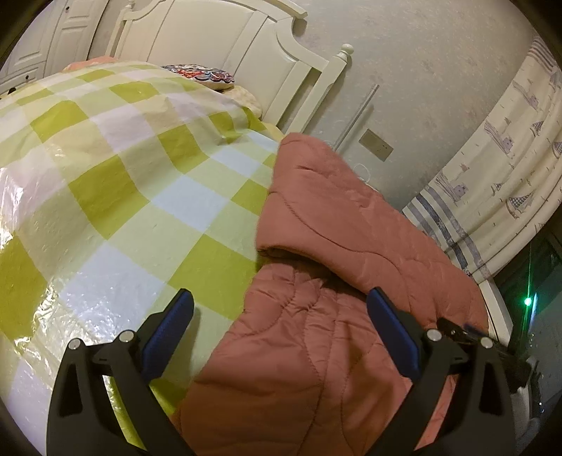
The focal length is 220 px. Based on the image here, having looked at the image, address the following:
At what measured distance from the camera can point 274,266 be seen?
149mm

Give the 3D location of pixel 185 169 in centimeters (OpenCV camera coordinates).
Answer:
(-10.3, -6.7, 21.4)

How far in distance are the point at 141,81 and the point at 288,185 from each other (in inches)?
10.09

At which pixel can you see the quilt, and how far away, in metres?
[337, 225], 0.172 metres

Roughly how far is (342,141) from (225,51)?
0.774 meters

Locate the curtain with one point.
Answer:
(499,182)

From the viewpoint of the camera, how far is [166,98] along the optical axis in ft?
0.688

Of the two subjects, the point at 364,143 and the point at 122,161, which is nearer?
the point at 122,161

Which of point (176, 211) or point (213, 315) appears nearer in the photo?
point (213, 315)

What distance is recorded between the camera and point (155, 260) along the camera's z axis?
135 millimetres

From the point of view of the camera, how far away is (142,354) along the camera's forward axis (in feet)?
0.191

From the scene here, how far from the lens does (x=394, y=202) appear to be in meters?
1.131

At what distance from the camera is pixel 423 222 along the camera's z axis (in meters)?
0.811

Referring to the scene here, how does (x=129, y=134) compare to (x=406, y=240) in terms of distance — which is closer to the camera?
(x=129, y=134)

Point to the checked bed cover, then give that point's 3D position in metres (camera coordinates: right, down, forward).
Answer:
(115, 196), at (-0.134, -0.028, 0.138)

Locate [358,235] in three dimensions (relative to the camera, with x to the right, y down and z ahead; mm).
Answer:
(67, 4, 179)

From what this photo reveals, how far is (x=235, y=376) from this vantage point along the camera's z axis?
0.301 feet

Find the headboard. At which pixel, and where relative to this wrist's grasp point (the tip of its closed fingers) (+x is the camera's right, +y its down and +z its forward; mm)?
[245, 53], offset (-168, -900, 653)

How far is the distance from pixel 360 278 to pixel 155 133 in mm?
239

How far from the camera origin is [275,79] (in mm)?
849

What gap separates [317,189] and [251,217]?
7.0 centimetres
